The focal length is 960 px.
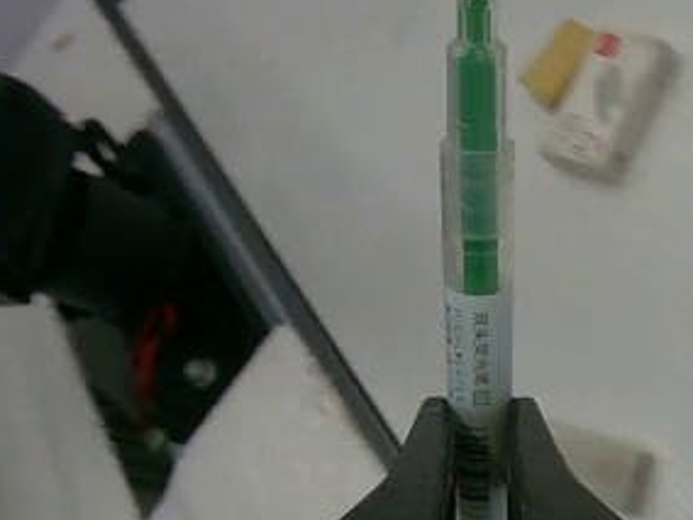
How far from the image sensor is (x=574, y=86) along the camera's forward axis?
13.78 inches

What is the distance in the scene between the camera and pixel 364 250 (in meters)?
0.422

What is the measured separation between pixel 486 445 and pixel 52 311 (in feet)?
1.596

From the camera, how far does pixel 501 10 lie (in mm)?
414

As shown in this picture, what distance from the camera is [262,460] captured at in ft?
1.354

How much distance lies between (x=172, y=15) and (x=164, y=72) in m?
0.043

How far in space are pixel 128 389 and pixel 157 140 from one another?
0.472 feet

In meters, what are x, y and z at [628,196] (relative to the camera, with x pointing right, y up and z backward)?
(0.101, 0.023, -0.336)

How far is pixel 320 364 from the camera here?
410 millimetres

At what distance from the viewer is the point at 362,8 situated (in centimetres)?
48.5

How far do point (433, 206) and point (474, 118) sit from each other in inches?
11.06

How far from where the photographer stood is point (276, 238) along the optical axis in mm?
469

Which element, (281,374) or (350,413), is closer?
(350,413)

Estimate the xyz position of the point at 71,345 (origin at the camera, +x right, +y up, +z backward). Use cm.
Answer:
(-14.9, -4.7, -55.6)

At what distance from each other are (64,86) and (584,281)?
442 millimetres

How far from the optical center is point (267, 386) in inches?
16.76

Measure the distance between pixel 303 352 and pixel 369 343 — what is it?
0.110ft

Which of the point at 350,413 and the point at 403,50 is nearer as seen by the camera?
the point at 350,413

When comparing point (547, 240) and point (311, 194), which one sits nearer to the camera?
point (547, 240)

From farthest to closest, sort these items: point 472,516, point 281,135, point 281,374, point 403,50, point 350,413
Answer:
point 281,135, point 403,50, point 281,374, point 350,413, point 472,516

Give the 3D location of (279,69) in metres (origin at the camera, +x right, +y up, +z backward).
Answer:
(-0.034, 0.100, -0.518)

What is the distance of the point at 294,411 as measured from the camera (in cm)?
41.0

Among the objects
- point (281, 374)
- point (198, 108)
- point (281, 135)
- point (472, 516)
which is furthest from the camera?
point (198, 108)
